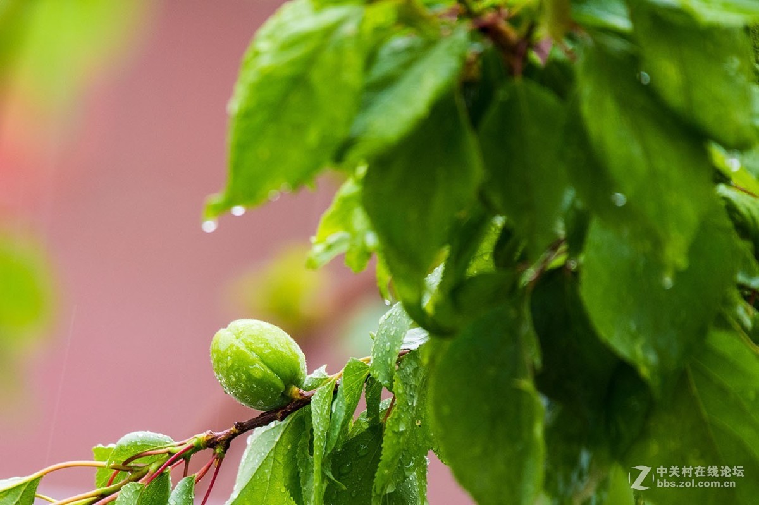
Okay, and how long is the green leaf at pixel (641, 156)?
68 millimeters
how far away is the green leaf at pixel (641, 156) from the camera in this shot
335 millimeters
